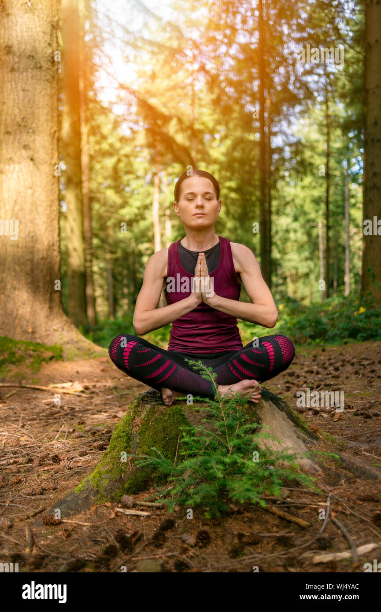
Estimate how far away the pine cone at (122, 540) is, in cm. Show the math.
Endpoints: (118, 529), (129, 552)
Real span ~ 13.3 cm
Span in the image = sqrt((129 - 118)**2 + (552 - 529)**2) = 25 px
Focal length ~ 450 px
Depth = focal length * real span / span in the image = 450 * 13.3 / 25 = 239.4 cm
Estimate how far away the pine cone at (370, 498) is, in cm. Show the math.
Endpoints: (357, 498), (380, 498)
Real span ~ 14.1 cm
Span in the image = 380 - 357 = 23 px
Depth = focal length * real span / span in the image = 450 * 14.1 / 23 = 275.9 cm
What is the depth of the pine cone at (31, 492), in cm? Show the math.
Endpoints: (20, 493), (44, 490)
Real span ~ 16.7 cm
Span in the image = sqrt((44 - 20)**2 + (493 - 490)**2) = 24 px
Depth = focal length * real span / span in the image = 450 * 16.7 / 24 = 313.1 cm
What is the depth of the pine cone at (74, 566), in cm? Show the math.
Endpoints: (64, 569), (85, 562)
Real span ~ 11.0 cm
Span in the image = sqrt((85 - 64)**2 + (569 - 562)**2) = 22 px
Depth = focal length * real span / span in the image = 450 * 11.0 / 22 = 225.0 cm
